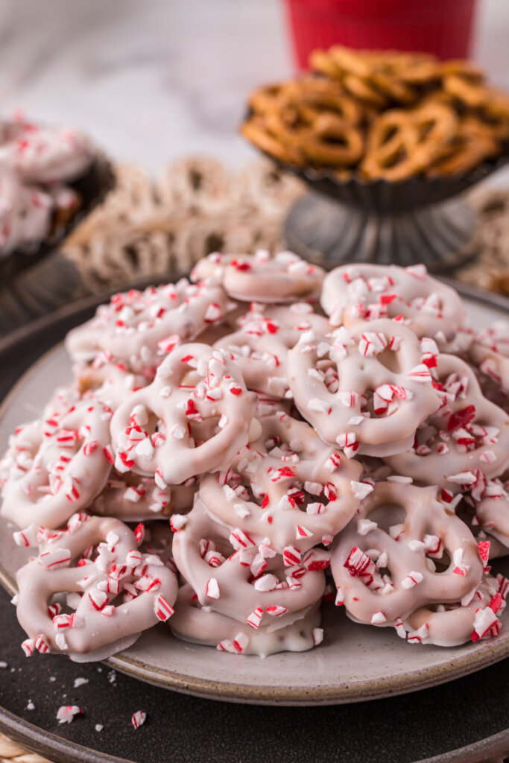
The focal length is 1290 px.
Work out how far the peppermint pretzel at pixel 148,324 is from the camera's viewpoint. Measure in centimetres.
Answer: Maybe 38.3 cm.
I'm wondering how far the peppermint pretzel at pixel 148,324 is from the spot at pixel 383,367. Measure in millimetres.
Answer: It comes to 77 mm.
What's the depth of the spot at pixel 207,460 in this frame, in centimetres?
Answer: It's about 33.6 cm away.
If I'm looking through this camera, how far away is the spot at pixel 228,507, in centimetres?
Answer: 33.7 cm, roughly.
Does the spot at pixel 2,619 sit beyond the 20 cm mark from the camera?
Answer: Yes.
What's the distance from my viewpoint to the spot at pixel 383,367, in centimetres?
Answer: Maybe 34.7 cm.
